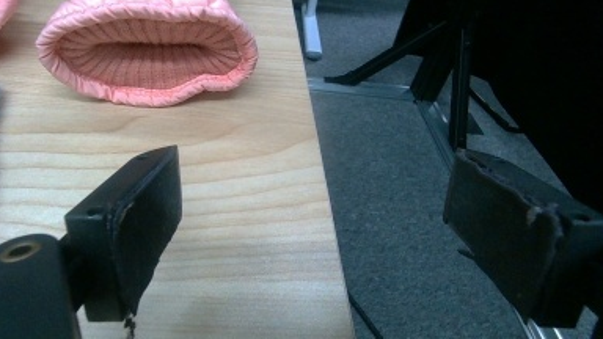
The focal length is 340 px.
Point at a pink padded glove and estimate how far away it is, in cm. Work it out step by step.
Location: (146, 41)
Edge pixels: (40, 34), (252, 34)
Size in the image = 252 − 40 = 212 px
True size ≈ 9.1 cm
Distance from the camera = focal length × true size ÷ size in the image = 340 × 9.1 ÷ 212 = 14.6 cm
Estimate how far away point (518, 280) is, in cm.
7.0
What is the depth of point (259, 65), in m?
0.22
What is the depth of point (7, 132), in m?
0.15
